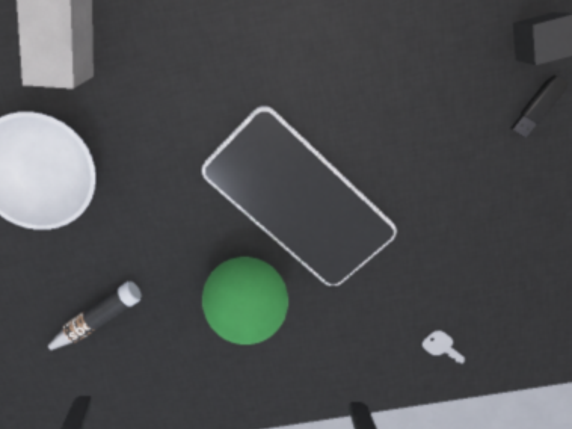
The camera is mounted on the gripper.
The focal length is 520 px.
If I'm looking through this camera, how far away is the phone near (298,197)? Measure in millimeters. Number only.
407

Need depth of the marker near (97,314) from the camera. Measure in millimeters. Number only.
422

how far is it the block near (55,26) to the key near (441,345)
Measure in millimeters. Number only.
399

The block near (55,26) is it farther from camera than the bowl near (33,169)? True or false?
false

Taking the ball near (245,301) as the reference, how far behind it is the key near (441,345) in depth? Measure in millimeters. Number only.
103

